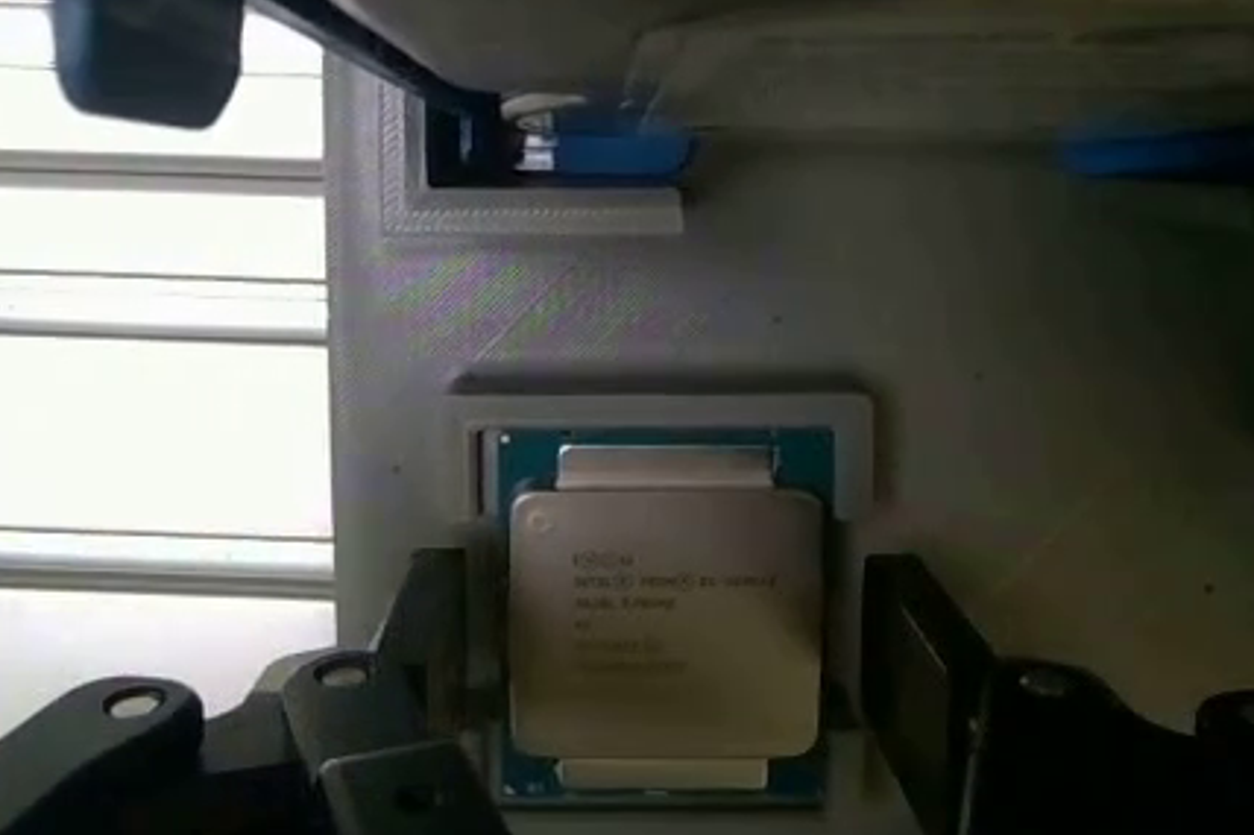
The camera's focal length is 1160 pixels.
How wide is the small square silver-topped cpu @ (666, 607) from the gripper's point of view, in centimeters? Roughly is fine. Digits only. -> 4
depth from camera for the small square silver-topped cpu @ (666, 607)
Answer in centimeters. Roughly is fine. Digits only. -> 15
